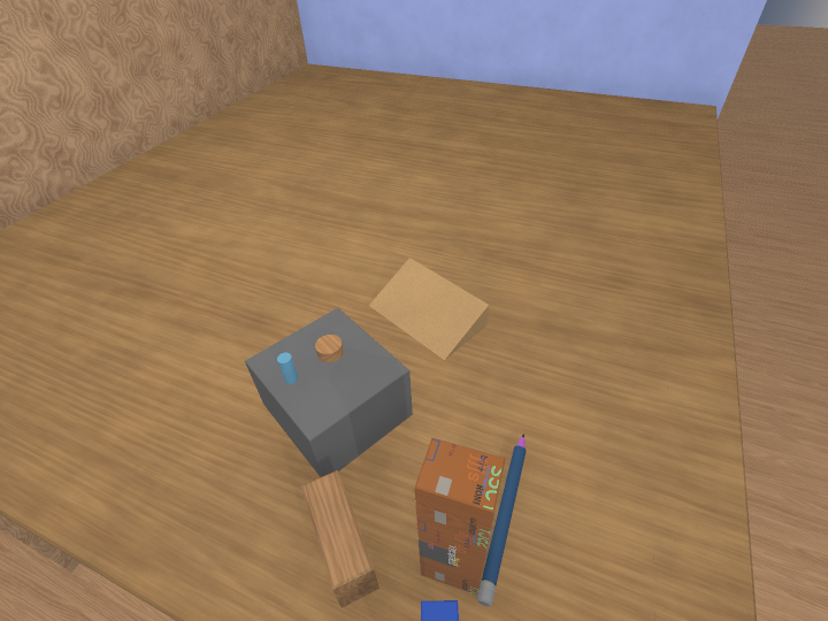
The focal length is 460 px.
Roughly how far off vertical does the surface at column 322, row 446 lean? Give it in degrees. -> ~0 deg.
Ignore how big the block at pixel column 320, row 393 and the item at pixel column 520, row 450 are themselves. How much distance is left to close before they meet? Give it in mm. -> ~88 mm.
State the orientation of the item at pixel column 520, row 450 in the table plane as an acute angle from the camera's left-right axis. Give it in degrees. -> ~69 deg.
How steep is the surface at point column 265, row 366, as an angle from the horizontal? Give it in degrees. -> ~0 deg.
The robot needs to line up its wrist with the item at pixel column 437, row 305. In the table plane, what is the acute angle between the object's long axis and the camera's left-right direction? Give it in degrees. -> ~45 deg.
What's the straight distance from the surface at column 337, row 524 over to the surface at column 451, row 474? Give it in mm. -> ~112 mm.
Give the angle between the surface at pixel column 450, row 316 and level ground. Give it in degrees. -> ~25 deg.
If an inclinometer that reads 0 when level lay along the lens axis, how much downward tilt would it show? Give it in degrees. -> ~44 deg.
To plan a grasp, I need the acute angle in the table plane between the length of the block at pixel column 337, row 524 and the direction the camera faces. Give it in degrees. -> ~23 deg.
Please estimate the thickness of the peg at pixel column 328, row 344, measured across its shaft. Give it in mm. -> ~21 mm.
